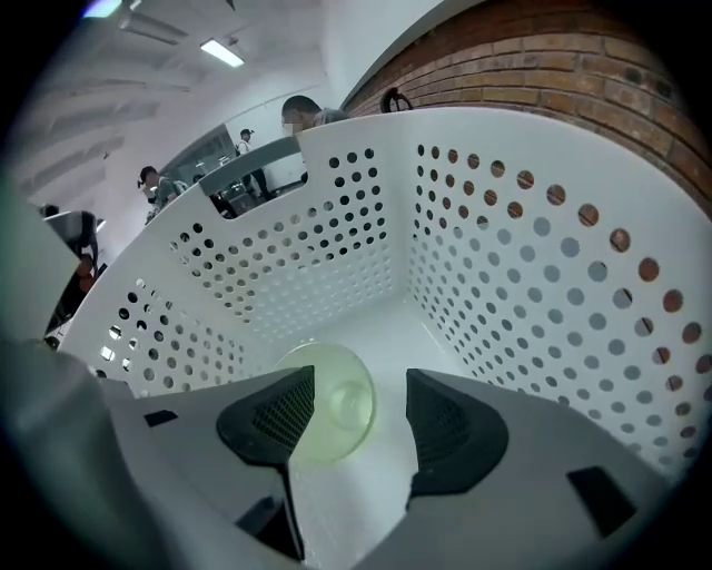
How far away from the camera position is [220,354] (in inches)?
5.47

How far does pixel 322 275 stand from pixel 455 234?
13.0cm

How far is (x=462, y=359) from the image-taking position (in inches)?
5.98

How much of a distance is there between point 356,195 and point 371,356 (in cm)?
17.9

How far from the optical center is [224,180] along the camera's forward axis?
92mm

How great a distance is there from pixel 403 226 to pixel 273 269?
136 mm

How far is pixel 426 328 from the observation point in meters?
0.202

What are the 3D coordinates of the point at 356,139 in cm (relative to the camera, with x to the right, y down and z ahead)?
(0.0, -11.5, 10.6)

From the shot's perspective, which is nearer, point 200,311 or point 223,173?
point 223,173

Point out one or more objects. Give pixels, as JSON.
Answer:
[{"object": "cup", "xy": [333, 413]}]

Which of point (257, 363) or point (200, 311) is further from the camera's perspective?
point (257, 363)

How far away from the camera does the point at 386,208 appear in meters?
0.148

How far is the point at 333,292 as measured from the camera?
19.5cm

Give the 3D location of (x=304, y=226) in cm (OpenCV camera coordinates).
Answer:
(-4.6, -5.3, 13.8)

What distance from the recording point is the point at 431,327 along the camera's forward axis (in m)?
0.193

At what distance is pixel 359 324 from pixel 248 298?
0.456 feet

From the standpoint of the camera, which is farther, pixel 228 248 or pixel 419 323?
pixel 419 323

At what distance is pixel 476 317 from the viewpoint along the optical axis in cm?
11.3
